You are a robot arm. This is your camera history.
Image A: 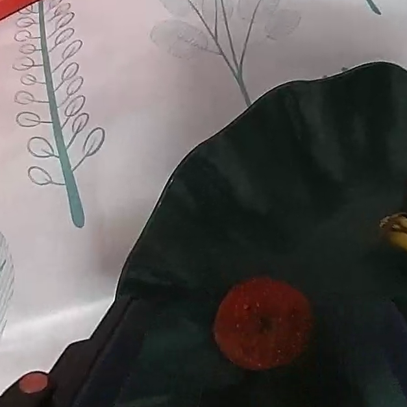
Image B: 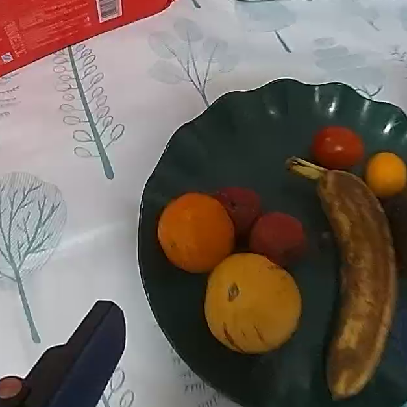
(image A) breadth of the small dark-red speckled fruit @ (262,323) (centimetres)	3.2
